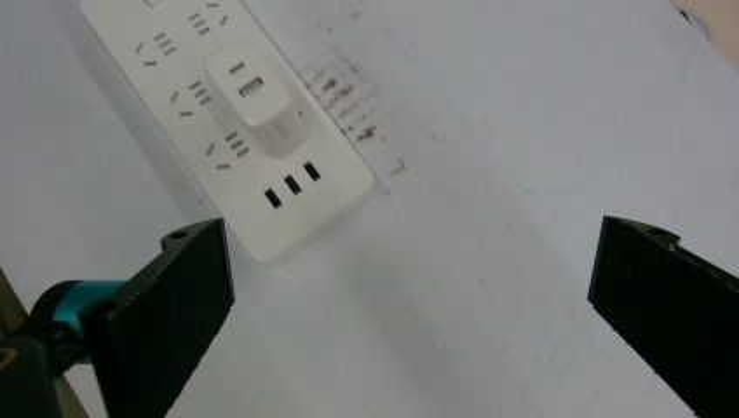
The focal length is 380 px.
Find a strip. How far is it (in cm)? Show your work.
Pixel: (187, 105)
Edges: (168, 137), (282, 56)
Apparent size = sqrt((282 - 168)^2 + (137 - 56)^2) = 140 px
True size ≈ 8.6 cm
Depth = focal length * true size / apparent size = 380 * 8.6 / 140 = 23.3 cm
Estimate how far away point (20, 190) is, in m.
0.244
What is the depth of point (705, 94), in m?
0.278
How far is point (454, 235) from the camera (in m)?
0.249
